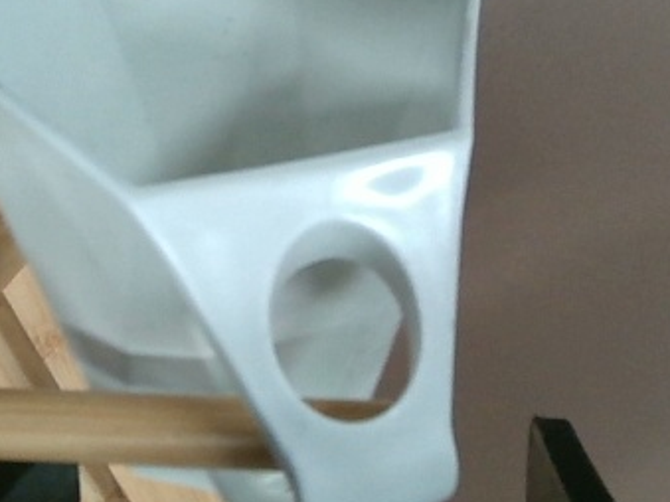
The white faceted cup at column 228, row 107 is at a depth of 19 cm.
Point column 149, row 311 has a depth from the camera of 11 cm.
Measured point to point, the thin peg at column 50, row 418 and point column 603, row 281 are 36 cm apart.
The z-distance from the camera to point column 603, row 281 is 42 cm.
